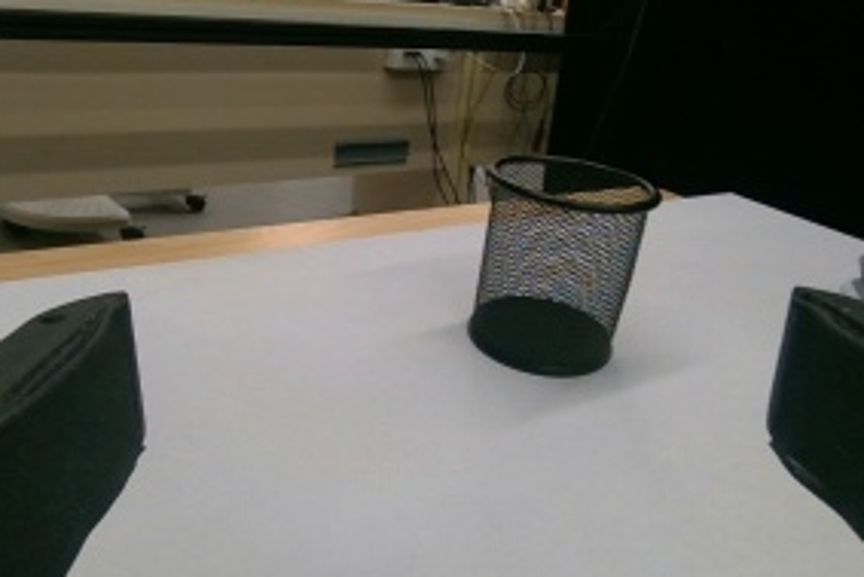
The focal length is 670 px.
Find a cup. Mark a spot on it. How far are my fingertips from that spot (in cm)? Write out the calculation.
Where the fingertips would meet: at (442, 318), depth ~ 11.4 cm
Cup: at (572, 206), depth ~ 31.4 cm
Ahead = object depth - fingertip depth = 31.4 - 11.4 = 20.0 cm
Right of the fingertips ~ 7.9 cm
Down from the fingertips ~ -4.0 cm
Total distance = sqrt(ahead**2 + right**2 + down**2) = sqrt(20.0**2 + 7.9**2 + (-4.0)**2) = 21.9 cm
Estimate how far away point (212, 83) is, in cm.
141.8
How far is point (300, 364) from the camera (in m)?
0.34
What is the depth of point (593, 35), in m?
1.53
